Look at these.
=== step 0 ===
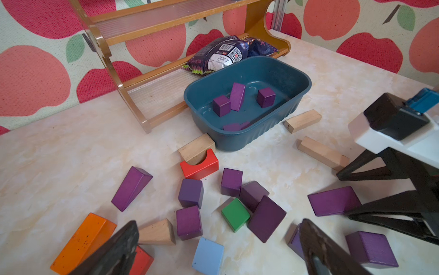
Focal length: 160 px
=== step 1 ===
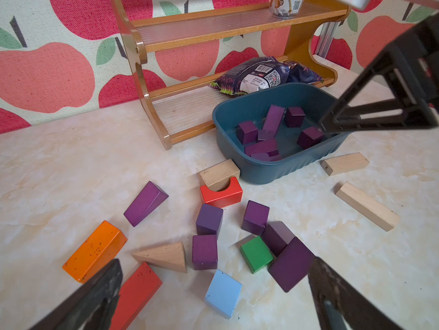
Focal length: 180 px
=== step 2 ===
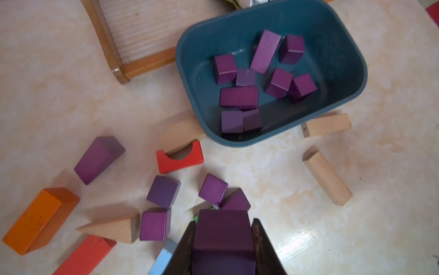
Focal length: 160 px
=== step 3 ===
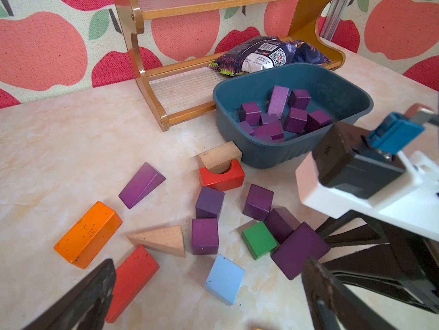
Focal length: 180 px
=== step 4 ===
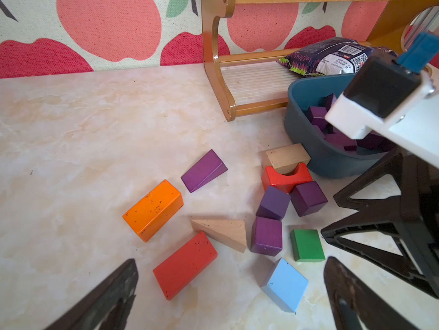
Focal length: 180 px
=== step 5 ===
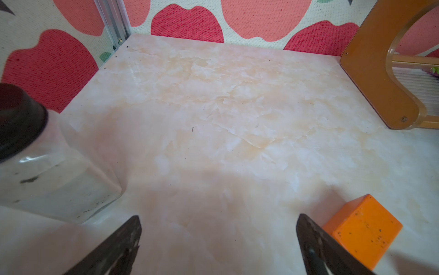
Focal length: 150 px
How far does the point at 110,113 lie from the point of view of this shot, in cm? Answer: I'd estimate 21.2 cm.
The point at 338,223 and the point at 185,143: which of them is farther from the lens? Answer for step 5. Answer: I think the point at 185,143.
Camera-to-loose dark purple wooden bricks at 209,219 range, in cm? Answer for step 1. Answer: Looks like 23.9 cm.
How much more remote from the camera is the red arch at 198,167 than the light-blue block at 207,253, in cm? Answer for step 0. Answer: It's 7.0 cm deeper.
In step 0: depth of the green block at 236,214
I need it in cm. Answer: 22.1 cm from the camera.
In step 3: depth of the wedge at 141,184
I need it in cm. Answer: I'd estimate 24.7 cm.
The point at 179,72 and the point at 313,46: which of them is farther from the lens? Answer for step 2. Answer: My answer is the point at 313,46.
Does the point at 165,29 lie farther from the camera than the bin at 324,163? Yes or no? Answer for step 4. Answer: Yes
